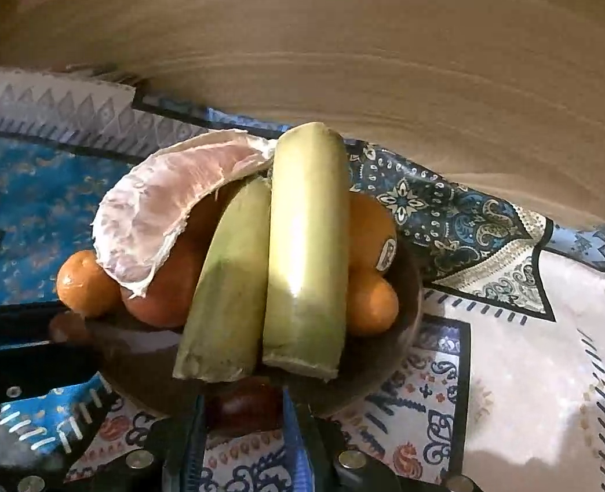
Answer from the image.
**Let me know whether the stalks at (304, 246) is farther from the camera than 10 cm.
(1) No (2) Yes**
2

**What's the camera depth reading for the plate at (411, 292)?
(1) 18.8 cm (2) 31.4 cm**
1

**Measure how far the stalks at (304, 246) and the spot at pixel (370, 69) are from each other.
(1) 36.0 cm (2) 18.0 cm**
2

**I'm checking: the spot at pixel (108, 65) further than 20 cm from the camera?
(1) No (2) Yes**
2

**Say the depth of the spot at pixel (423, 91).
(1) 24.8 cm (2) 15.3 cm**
1

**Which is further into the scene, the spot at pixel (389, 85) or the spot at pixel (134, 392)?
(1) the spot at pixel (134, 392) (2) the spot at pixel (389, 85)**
2

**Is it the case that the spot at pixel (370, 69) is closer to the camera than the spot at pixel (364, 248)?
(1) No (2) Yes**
1

